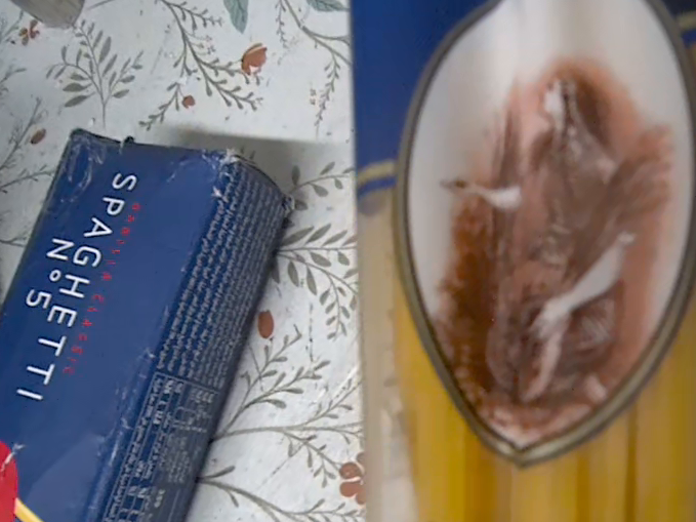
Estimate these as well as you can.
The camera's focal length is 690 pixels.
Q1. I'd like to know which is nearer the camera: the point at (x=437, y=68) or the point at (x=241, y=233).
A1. the point at (x=437, y=68)

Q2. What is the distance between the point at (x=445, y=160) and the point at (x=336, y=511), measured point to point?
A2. 0.153 meters

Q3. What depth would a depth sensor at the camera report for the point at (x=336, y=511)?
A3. 0.205 meters

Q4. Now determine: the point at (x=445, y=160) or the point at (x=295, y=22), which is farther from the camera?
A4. the point at (x=295, y=22)

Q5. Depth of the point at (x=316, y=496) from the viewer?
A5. 0.211 meters

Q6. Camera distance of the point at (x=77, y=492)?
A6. 0.213 meters

